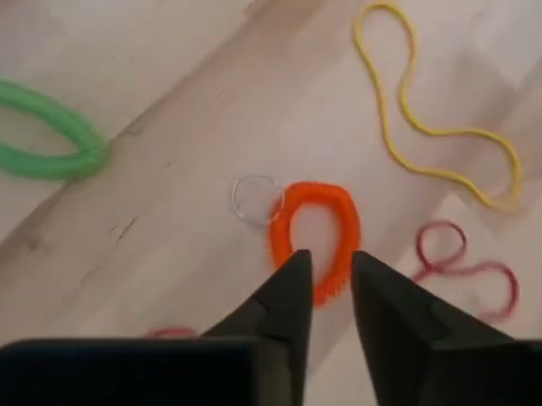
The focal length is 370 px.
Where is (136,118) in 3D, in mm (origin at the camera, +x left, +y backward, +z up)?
(60, -168, 37)

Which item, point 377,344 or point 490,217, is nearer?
point 377,344

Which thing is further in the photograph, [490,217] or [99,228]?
[490,217]

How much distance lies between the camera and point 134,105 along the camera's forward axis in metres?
0.168

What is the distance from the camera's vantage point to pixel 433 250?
18.8 cm

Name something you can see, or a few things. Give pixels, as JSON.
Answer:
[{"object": "small clear ring", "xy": [258, 200]}]

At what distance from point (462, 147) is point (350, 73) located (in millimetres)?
76

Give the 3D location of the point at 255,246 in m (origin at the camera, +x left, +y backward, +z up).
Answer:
(0.007, -0.172, -0.020)

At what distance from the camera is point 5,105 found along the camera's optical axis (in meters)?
0.158

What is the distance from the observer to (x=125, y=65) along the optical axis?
0.169 metres

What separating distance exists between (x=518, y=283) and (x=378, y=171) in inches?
4.17

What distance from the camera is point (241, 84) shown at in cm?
17.8

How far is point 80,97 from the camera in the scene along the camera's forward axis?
164mm

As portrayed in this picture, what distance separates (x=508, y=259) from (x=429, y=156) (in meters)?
0.076

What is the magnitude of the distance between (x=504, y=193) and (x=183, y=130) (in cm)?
17.9

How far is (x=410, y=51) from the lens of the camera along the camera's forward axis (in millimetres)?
197

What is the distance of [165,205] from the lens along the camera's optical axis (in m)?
0.166

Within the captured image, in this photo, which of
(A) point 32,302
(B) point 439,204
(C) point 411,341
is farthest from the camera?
(B) point 439,204
